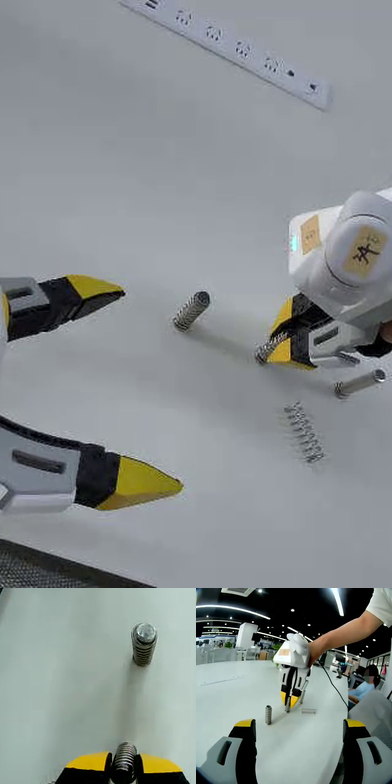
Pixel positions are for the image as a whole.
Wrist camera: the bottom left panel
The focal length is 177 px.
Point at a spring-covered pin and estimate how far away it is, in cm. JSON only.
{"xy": [144, 643], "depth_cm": 10.1}
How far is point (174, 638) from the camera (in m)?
0.156
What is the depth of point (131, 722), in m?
0.146
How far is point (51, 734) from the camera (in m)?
0.149
